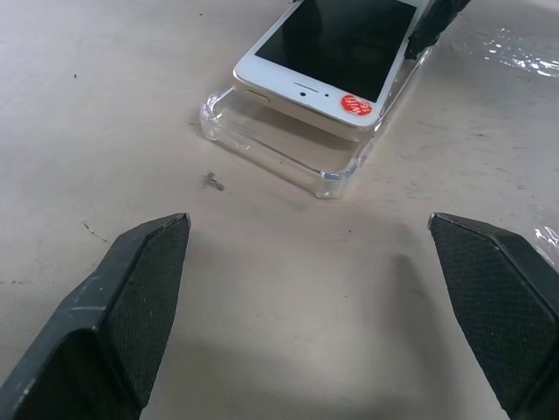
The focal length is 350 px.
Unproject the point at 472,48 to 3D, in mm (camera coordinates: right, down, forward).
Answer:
(101, -85, 178)

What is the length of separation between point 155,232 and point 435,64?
156 millimetres

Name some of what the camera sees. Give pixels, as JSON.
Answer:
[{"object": "clear plastic phone case", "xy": [270, 145]}]

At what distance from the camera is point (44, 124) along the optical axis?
115 mm

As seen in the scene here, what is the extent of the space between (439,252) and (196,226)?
0.071 metres

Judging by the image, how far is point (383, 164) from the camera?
12.5 centimetres

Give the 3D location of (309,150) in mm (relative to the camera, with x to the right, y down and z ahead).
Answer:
(11, -22, 125)

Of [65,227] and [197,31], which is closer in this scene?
[65,227]

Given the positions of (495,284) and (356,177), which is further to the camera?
(356,177)

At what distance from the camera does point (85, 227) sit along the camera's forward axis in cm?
9.6

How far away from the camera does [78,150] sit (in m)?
0.111

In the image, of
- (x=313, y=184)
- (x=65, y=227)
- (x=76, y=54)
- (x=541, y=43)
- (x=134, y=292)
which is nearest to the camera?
(x=134, y=292)

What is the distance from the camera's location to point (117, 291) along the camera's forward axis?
0.198 ft

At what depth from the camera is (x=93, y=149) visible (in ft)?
0.368

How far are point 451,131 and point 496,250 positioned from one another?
0.083 m

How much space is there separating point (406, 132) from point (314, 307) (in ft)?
0.271

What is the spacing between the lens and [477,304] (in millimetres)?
77

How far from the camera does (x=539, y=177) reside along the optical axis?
0.425 feet
